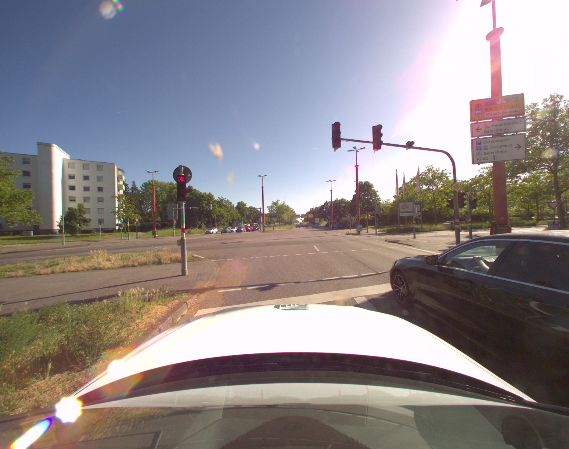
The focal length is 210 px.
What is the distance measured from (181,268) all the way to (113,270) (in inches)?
106

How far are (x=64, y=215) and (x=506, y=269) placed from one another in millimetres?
75578

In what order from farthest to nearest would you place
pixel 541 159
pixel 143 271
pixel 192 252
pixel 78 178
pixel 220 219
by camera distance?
1. pixel 220 219
2. pixel 78 178
3. pixel 541 159
4. pixel 192 252
5. pixel 143 271

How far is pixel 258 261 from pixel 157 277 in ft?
12.8

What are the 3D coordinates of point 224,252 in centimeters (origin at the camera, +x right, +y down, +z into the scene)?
(-380, 170, 1268)

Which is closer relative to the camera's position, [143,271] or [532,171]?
[143,271]

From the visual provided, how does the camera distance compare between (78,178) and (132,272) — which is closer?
(132,272)

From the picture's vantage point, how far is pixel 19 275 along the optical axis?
767 cm

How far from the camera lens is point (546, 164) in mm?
23404

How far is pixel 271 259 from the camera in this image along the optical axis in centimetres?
977

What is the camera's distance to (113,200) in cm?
5686

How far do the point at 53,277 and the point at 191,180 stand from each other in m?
5.73

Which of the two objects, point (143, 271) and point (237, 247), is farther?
point (237, 247)

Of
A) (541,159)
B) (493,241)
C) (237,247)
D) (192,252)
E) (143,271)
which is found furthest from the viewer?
(541,159)

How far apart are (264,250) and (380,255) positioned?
6607mm

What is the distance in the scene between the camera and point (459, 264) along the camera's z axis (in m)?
3.01

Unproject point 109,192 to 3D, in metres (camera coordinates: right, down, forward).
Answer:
(-47.51, -8.00, 56.43)

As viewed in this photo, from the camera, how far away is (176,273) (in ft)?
23.3

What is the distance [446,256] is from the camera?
3023mm

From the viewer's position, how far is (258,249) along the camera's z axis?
1355 centimetres

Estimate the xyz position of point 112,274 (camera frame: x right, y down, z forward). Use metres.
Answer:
(-6.05, 1.73, 7.31)

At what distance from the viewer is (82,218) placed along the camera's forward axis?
44.5m

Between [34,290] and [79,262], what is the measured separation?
14.1 feet
